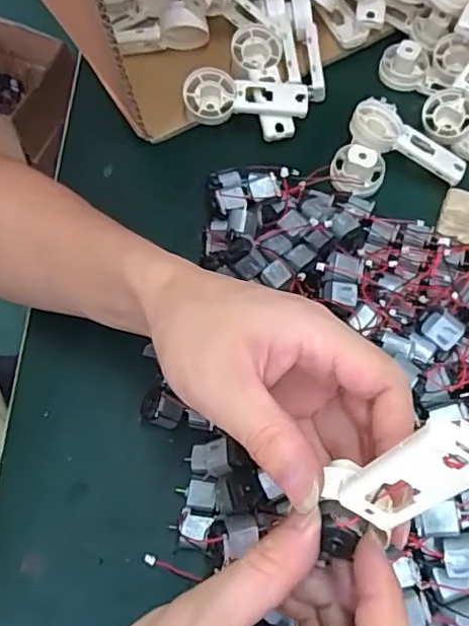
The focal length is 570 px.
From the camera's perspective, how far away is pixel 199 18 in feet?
1.465

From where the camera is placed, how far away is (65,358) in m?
0.381

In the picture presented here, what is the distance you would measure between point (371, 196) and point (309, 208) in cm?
6.0

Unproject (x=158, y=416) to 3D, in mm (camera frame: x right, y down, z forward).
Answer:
(-43, 62, 342)

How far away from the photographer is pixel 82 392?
375mm

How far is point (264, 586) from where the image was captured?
0.646ft

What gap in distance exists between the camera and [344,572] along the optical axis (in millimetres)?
209

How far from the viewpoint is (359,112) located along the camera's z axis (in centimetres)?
41.9

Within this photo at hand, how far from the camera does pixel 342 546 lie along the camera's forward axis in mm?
207

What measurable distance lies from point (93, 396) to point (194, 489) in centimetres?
9.4

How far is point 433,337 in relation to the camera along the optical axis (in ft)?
0.974

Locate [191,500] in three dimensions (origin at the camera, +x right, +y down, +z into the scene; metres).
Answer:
(-0.022, 0.107, 0.327)

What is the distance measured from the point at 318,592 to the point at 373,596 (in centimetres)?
3.6

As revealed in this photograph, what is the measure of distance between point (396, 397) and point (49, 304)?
0.214m

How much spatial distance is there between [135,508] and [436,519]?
17.5cm

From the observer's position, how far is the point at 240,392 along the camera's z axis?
22.3cm

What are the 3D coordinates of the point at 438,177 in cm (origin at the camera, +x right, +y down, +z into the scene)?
(15.5, -10.1, 41.7)
